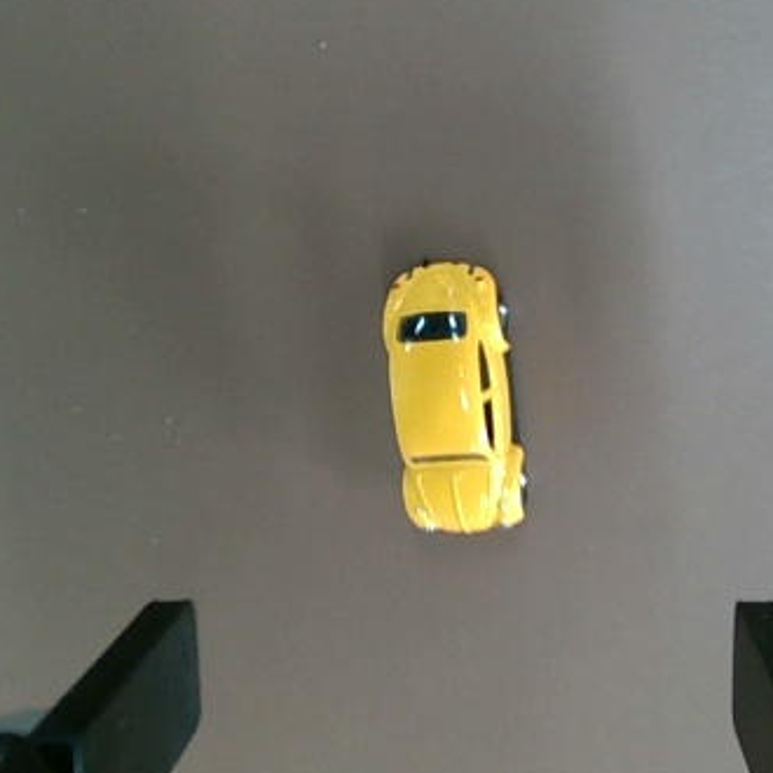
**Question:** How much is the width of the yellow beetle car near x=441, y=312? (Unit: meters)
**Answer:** About 0.046m

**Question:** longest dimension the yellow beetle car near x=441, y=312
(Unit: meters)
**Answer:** About 0.103m

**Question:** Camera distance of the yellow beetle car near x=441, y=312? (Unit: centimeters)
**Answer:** About 33.2cm

